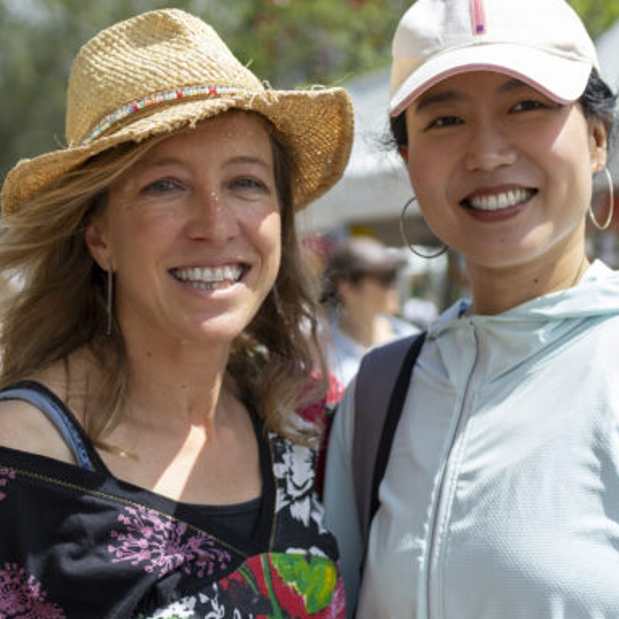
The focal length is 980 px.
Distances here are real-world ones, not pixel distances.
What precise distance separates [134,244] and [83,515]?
47 cm

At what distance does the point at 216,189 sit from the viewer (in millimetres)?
1664

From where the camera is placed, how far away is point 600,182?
552 centimetres

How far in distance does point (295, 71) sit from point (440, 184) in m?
14.8

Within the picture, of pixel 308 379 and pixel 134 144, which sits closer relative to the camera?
pixel 134 144

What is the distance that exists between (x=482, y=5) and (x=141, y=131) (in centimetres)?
59

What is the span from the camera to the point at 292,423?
6.30 feet

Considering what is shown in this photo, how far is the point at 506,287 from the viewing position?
1723 millimetres

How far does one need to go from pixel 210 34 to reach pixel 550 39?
599 mm

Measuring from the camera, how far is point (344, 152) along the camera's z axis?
6.61 ft

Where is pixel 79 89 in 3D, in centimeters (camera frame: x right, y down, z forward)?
(-39, -38, 171)

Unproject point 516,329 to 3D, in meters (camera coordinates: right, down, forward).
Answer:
(0.34, 0.03, 1.63)

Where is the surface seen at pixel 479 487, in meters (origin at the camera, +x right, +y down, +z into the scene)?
(0.26, 0.28, 1.51)

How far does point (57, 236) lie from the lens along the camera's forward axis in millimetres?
1751

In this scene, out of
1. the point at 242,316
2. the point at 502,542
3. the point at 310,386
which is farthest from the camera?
the point at 310,386

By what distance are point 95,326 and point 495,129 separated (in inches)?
31.4

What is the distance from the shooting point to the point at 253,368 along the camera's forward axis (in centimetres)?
205

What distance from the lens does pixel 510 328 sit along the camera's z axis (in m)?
1.63

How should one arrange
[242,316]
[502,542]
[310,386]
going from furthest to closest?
[310,386]
[242,316]
[502,542]

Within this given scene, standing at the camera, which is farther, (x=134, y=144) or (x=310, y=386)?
(x=310, y=386)

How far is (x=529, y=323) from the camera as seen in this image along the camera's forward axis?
5.29 ft

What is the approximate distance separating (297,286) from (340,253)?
374 centimetres
